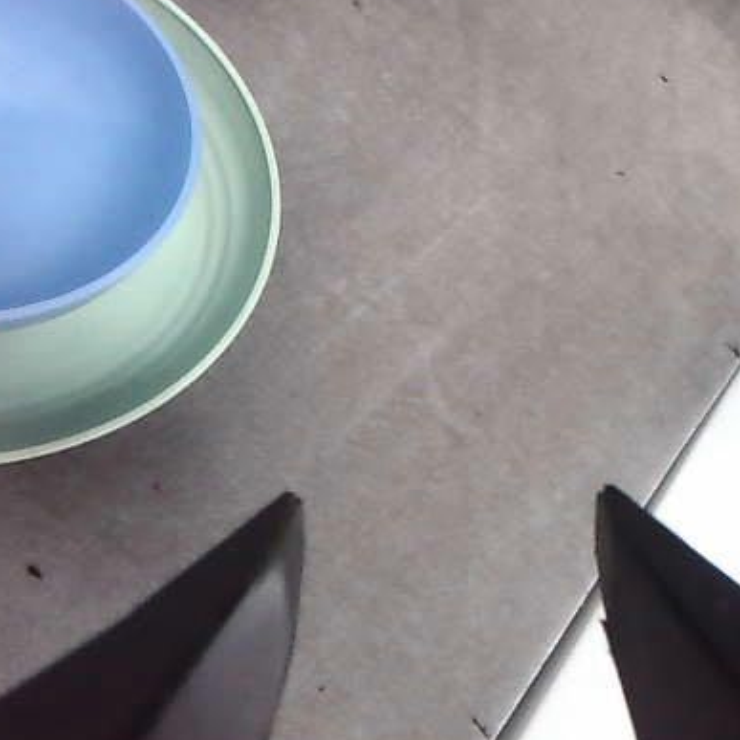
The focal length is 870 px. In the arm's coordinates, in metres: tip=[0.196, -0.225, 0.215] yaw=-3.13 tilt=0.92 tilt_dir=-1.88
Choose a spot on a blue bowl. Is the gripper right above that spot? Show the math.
Blue bowl: pixel (14, 129)
Spot straight below the gripper: (231, 669)
Offset right in the picture: about -0.096 m
Offset up in the picture: about 0.160 m
Picture right, in the arm's axes = (cos(yaw), sin(yaw)) = (cos(-3.13), sin(-3.13)) = (-1.000, -0.012)
Picture up, in the arm's axes = (-sin(yaw), cos(yaw)) = (0.012, -1.000)
Move = offset right * picture right + offset up * picture up = -0.096 * (-1.000, -0.012) + 0.160 * (0.012, -1.000) = (0.098, -0.159) m
New position = tip + move = (0.196, -0.225) + (0.098, -0.159) = (0.294, -0.384) m
Distance to move = sqrt(0.098^2 + (-0.159)^2) = 0.187 m
Lined up (within 0.02 m)? 0.187 >= 0.02, so no
